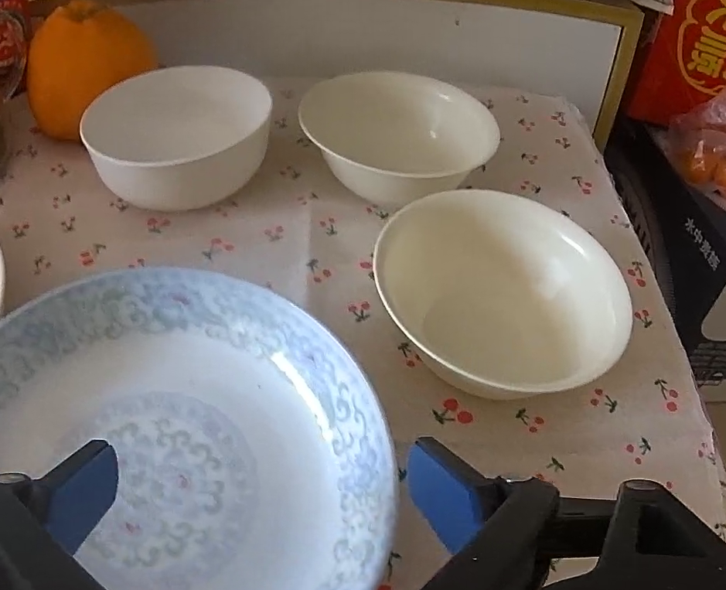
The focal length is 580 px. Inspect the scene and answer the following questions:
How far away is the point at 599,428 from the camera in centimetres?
23.6

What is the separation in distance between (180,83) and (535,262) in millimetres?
236

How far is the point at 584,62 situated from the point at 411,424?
367mm

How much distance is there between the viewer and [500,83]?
0.454m

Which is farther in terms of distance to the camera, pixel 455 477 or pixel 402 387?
pixel 402 387

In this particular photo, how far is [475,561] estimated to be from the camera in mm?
71

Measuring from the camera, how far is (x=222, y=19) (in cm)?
40.3

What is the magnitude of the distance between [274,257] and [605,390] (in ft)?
0.576

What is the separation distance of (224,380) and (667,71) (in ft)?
1.906

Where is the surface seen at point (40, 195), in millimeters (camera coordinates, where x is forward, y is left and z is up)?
(312, 196, 64)

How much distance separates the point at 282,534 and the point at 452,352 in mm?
112

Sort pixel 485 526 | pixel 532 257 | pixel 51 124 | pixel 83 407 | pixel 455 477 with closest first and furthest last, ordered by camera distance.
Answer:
pixel 485 526 < pixel 455 477 < pixel 83 407 < pixel 532 257 < pixel 51 124

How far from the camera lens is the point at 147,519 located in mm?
189

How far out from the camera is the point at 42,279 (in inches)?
10.62

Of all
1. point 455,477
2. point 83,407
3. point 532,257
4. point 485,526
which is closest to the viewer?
point 485,526

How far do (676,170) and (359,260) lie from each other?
43.1 cm

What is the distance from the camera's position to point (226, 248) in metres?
0.293

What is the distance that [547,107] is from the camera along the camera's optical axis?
412 millimetres

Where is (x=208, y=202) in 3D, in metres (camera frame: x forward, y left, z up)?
(0.298, 0.082, 0.050)

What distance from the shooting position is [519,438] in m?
0.233

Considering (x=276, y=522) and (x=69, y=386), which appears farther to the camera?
(x=69, y=386)

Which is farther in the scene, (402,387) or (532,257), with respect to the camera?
(532,257)

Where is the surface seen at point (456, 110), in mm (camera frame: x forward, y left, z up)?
(337, -59, 112)
